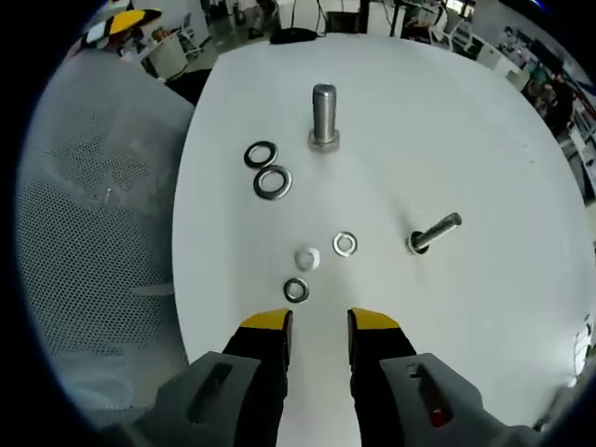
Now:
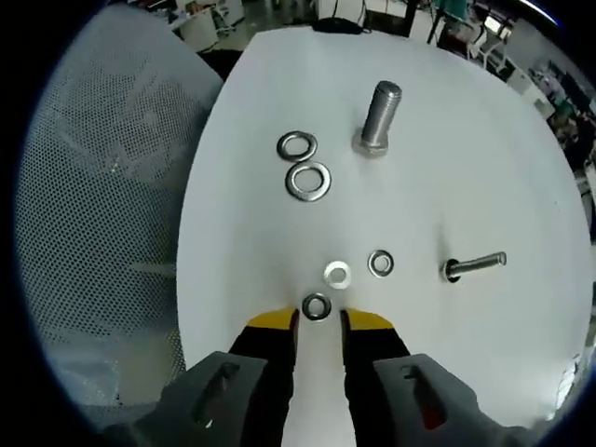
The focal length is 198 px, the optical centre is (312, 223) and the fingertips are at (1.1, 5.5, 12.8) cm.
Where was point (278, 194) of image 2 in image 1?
[249, 198]
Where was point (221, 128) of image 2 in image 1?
[196, 148]
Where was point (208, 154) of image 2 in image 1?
[188, 174]
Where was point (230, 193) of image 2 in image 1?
[209, 204]
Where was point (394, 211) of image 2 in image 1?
[352, 196]
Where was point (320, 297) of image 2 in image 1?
[297, 282]
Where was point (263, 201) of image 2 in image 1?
[237, 206]
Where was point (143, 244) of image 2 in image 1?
[143, 267]
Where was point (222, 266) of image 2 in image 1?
[211, 270]
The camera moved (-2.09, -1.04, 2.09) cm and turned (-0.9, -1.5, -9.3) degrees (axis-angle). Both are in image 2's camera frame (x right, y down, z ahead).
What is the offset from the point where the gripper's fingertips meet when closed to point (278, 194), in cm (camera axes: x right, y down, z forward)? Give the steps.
In image 1: (249, 198)
Lens distortion: too large to triangulate
Estimated depth ≈ 15.0 cm
Right of the camera = (x - centre x) * depth / focal length = (278 - 312) * 15.0 / 198 = -2.6 cm
Down from the camera = (y - centre y) * depth / focal length = (194 - 223) * 15.0 / 198 = -2.2 cm
From the fingertips = (right, down, depth) - fingertips = (-2.6, -2.2, 15.0) - (1.1, 5.5, 12.8) = (-3.7, -7.7, 2.2) cm
Is that point where the fingertips would close? no
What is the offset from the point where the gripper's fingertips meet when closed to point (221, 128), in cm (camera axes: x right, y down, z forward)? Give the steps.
In image 1: (196, 148)
Lens distortion: too large to triangulate
Estimated depth ≈ 17.8 cm
Right of the camera ≈ -9.7 cm
Down from the camera ≈ -10.3 cm
From the fingertips = (right, down, depth) - fingertips = (-9.7, -10.3, 17.8) - (1.1, 5.5, 12.8) = (-10.8, -15.8, 5.0) cm
Is that point where the fingertips would close? no
